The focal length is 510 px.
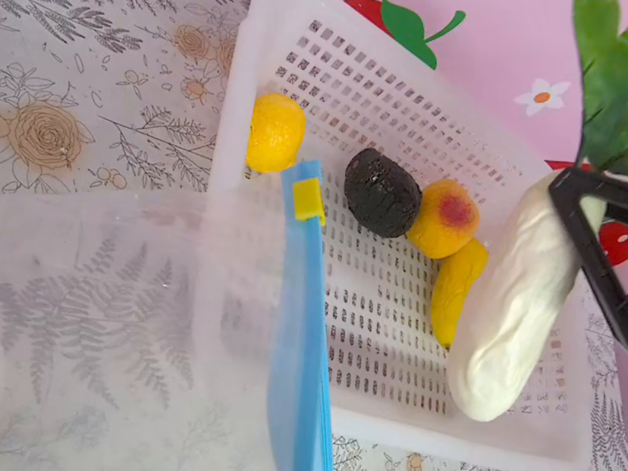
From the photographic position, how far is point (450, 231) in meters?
0.448

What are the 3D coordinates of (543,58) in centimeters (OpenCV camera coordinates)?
(26.6, -18.9, 61.0)

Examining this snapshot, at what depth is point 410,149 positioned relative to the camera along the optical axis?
46.0cm

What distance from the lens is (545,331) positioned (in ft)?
0.838

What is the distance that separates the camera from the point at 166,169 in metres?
0.362

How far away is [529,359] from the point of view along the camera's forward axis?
255 millimetres

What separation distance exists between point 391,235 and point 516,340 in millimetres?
192

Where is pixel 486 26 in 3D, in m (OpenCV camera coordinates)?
(0.189, -0.213, 0.578)

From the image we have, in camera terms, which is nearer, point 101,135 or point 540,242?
point 540,242

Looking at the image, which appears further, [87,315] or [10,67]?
[10,67]

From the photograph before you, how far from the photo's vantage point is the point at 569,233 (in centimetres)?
24.1

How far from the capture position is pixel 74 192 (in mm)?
319

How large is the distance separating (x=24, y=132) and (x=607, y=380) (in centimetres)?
71.3

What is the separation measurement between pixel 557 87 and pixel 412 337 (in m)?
0.378

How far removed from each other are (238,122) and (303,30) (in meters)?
0.123

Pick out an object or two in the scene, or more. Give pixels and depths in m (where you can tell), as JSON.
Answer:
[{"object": "blue zipper", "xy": [303, 343]}, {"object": "cream-white radish", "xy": [508, 304], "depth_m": 0.254}, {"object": "white basket", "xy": [428, 446], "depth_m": 0.292}]

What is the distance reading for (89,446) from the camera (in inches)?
10.91
